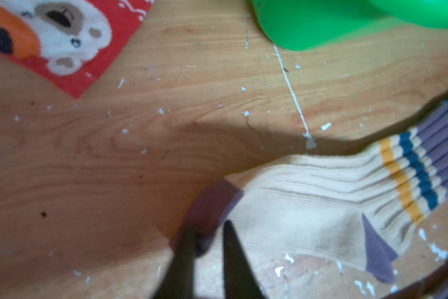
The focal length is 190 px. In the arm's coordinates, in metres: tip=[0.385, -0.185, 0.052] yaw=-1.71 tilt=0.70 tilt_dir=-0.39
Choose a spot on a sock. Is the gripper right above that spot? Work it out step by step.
Sock: at (342, 209)
Spot straight below the gripper: (204, 230)
Error right in the image ~ 0.111 m
Error up in the image ~ -0.002 m
Image right, in the arm's axes = (cos(yaw), sin(yaw)) = (cos(-1.71), sin(-1.71)) = (-0.139, -0.990)
Image up, in the arm's axes = (-sin(yaw), cos(yaw)) = (0.990, -0.139)
Move = error right * image right + error up * image up = 0.111 * (-0.139, -0.990) + (-0.002) * (0.990, -0.139) = (-0.017, -0.110) m
Target = tip + move = (0.385, -0.185) + (-0.017, -0.110) = (0.368, -0.295) m
Length of the move = sqrt((-0.017)**2 + (-0.110)**2) = 0.111 m
Lined up (within 0.02 m)? 0.111 >= 0.02, so no
